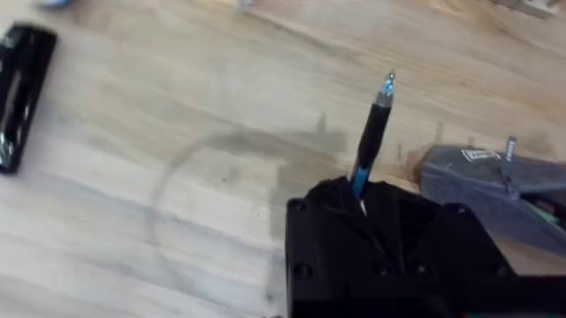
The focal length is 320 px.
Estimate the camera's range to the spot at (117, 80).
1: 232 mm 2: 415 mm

2

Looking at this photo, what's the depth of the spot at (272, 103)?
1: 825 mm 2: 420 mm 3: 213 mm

2

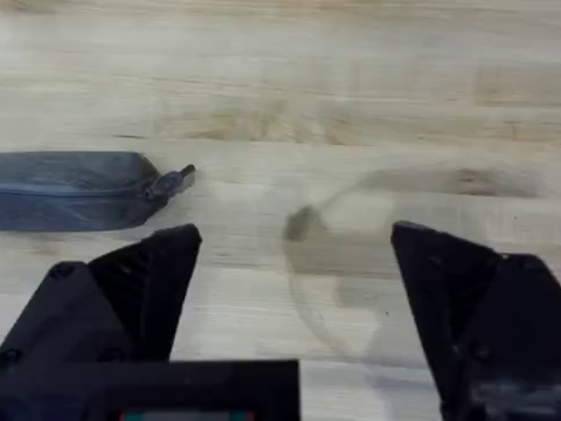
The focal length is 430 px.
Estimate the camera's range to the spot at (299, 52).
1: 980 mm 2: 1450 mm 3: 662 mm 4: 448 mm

4

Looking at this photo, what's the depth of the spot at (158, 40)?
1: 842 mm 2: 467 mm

2

